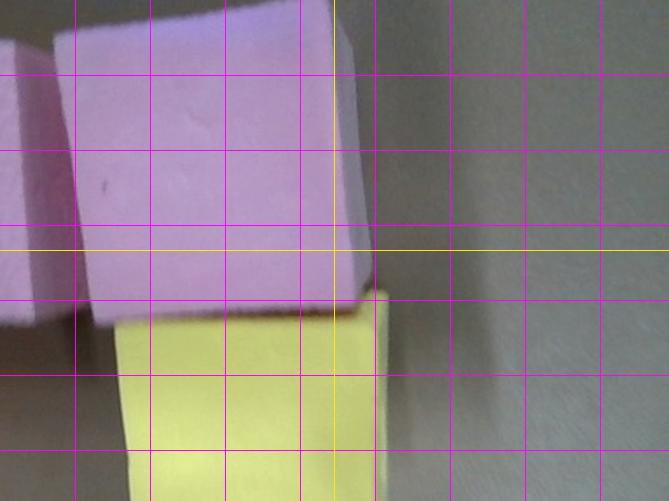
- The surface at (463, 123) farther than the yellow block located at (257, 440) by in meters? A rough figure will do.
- Looks like 0.05 m.
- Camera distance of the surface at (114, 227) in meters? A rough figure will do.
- 0.14 m, roughly.
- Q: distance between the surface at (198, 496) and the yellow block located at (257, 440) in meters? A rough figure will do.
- About 0.02 m, straight-line.
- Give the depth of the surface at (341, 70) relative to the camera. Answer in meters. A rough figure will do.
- Approximately 0.15 m.
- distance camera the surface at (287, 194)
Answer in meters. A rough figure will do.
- The camera is 0.14 m from the surface at (287, 194).
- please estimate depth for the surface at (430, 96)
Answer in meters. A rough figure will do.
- Around 0.20 m.
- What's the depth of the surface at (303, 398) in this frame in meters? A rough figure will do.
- 0.14 m, roughly.
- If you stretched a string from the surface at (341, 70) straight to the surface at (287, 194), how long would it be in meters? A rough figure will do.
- That's roughly 0.03 m.
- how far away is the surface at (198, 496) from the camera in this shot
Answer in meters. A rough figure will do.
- It's 0.14 m away.
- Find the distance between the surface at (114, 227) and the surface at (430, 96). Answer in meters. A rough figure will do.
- About 0.10 m.
